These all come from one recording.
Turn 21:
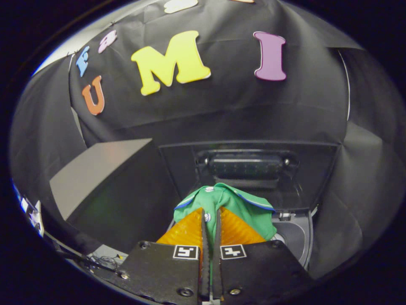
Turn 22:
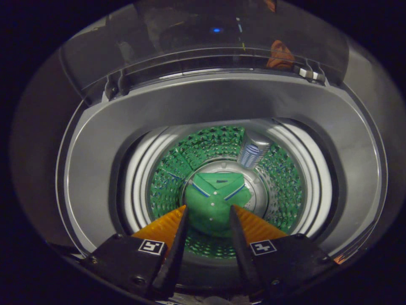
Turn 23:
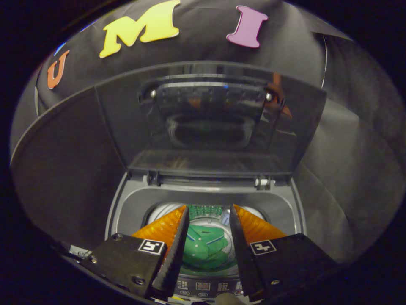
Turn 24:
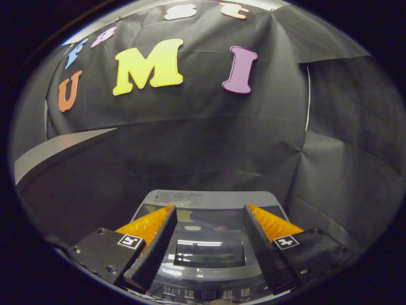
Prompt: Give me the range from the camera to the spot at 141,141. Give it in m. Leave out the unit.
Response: 0.659

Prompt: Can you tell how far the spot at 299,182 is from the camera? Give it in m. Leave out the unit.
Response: 0.548

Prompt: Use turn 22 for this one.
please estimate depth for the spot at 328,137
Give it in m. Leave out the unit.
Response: 0.122

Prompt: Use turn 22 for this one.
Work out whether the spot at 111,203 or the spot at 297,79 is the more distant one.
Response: spot at 111,203

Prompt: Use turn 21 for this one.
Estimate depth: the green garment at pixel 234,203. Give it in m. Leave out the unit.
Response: 0.137

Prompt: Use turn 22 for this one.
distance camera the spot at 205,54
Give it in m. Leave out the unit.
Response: 0.109

